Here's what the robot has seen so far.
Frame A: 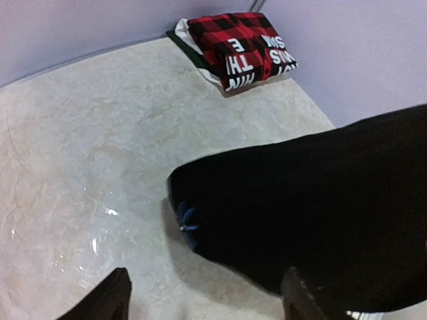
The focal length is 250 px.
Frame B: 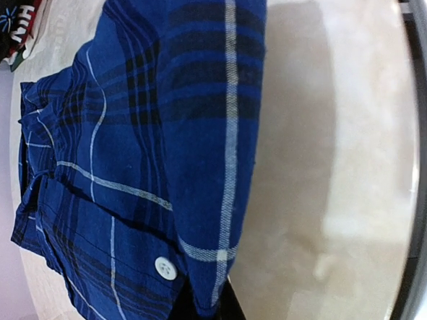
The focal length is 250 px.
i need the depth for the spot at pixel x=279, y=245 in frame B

12.7 cm

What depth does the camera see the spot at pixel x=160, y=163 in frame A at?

37.9 cm

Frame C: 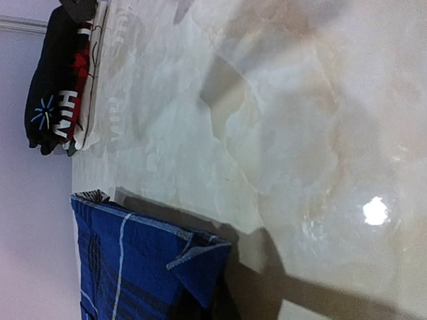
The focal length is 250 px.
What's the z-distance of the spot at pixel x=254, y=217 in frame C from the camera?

9.6 cm

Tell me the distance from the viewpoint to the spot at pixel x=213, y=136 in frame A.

44.8 cm

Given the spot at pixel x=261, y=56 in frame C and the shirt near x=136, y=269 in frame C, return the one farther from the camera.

the shirt near x=136, y=269 in frame C

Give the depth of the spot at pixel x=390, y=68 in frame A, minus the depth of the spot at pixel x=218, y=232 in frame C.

39.4 cm

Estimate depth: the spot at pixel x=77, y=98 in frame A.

36.7 cm

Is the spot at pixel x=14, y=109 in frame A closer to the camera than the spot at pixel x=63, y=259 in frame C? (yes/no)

yes

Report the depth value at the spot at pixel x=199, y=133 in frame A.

43.7 cm

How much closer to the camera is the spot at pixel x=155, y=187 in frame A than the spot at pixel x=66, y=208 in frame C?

13.6 cm

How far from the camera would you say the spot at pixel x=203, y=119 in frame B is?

6.6 cm

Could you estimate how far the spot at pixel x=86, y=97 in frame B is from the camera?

15.9 cm

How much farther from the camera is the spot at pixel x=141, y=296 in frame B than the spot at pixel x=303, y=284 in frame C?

4.1 cm

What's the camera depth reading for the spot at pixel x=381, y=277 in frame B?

9.6 cm

